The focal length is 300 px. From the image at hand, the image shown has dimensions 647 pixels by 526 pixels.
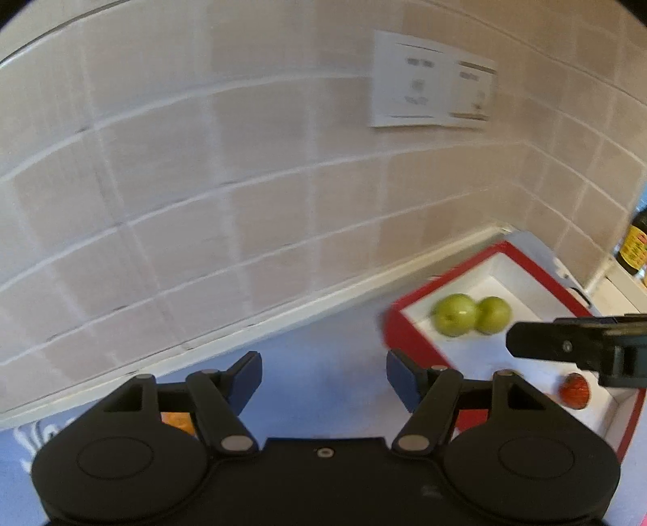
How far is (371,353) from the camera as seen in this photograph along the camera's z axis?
12.47 inches

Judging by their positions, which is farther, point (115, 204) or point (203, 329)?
point (203, 329)

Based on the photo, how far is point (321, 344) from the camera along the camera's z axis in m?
0.318

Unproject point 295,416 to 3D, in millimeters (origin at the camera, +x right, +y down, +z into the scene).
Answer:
(-26, 129, 267)

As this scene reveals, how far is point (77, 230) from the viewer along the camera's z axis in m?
0.158

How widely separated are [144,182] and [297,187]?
0.392 feet

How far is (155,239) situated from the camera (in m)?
0.200

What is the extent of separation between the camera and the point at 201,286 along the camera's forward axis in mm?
251

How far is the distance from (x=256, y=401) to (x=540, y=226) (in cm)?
48.2

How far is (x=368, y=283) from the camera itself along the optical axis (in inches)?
14.36

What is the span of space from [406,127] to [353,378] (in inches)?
9.88

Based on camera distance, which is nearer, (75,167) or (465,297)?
(75,167)

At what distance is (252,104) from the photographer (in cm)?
17.3

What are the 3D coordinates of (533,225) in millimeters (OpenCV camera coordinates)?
(348, -92, 406)

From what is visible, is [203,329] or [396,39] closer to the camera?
[396,39]

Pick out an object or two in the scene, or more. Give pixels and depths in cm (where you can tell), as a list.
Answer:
- dark bottle (635, 251)
- orange fruit (177, 421)
- blue mat (324, 364): 30.4 cm
- small red fruit (574, 395)

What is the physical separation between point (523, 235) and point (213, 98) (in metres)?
0.465

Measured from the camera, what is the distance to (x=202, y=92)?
0.494 ft
